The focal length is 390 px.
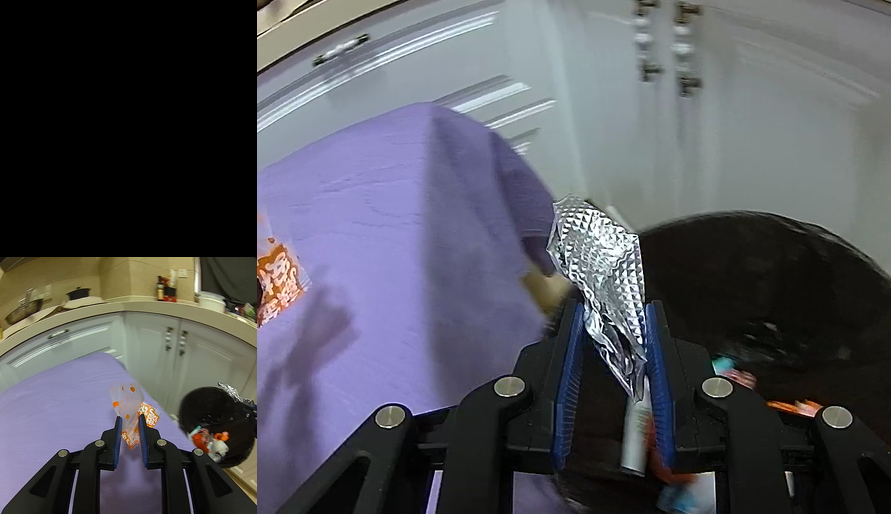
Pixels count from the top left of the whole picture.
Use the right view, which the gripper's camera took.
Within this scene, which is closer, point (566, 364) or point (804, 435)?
point (804, 435)

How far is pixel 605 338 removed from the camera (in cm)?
11.4

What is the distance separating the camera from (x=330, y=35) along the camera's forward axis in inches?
20.45

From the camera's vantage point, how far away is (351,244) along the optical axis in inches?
9.82

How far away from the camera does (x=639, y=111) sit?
57.2 centimetres

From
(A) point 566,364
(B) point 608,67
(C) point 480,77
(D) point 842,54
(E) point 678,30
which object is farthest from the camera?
(C) point 480,77

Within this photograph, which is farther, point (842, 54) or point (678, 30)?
point (678, 30)

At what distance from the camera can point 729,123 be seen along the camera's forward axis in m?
0.406

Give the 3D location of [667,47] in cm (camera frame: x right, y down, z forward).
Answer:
(11.0, -25.5, 42.1)

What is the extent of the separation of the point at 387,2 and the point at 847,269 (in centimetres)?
76.0

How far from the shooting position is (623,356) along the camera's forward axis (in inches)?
4.40

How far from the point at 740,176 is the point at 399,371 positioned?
0.413m

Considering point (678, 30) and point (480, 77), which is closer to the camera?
point (678, 30)

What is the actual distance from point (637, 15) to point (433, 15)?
0.415 meters

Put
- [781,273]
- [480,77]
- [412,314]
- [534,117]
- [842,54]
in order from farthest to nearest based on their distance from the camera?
[534,117] → [480,77] → [781,273] → [842,54] → [412,314]

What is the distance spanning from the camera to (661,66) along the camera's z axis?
1.482 ft

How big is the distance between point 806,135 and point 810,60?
0.075 meters

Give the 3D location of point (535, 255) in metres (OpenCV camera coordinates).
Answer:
(-0.067, -0.002, 0.680)

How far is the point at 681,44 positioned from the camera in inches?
14.77

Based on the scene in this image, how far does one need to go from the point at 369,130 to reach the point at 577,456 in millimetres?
393

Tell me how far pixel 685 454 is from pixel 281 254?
0.199 metres

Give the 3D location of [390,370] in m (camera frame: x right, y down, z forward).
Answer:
(-0.093, 0.058, 0.178)

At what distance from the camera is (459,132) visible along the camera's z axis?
1.436 feet
